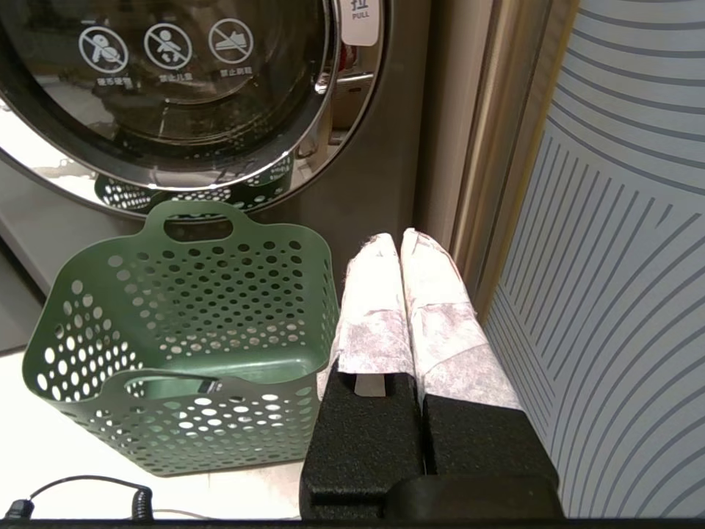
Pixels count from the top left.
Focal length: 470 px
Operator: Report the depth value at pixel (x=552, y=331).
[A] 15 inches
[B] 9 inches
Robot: [A] 15 inches
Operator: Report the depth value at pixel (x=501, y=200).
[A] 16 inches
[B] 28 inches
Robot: [A] 16 inches
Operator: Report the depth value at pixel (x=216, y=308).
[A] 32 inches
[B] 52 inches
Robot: [A] 32 inches
